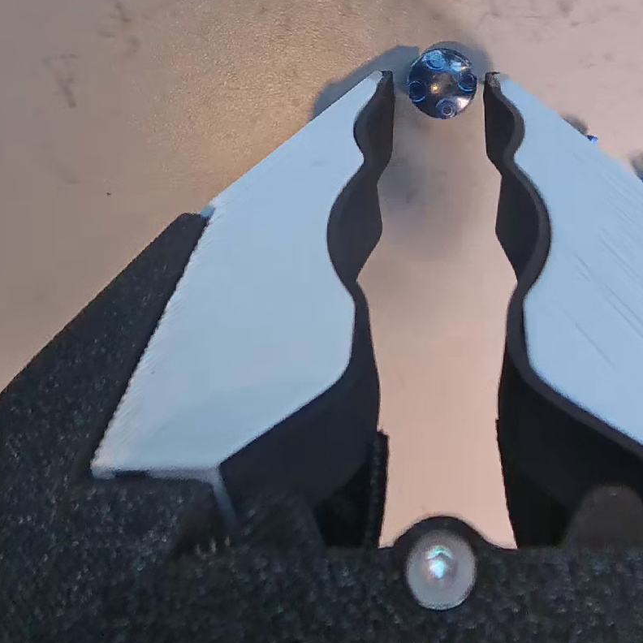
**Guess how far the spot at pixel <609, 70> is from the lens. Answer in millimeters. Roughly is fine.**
136mm

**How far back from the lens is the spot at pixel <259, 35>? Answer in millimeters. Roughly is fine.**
146mm

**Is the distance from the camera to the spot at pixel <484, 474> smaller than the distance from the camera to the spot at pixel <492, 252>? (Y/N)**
N

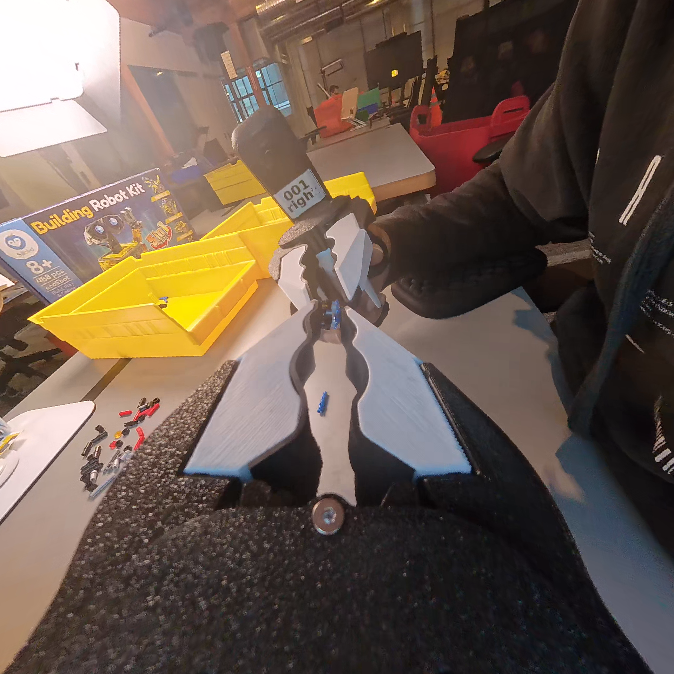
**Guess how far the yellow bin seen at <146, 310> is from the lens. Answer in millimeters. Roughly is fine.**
349mm

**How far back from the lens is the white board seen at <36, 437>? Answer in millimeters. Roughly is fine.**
368mm

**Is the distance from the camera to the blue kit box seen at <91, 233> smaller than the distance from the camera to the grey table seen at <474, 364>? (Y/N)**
N

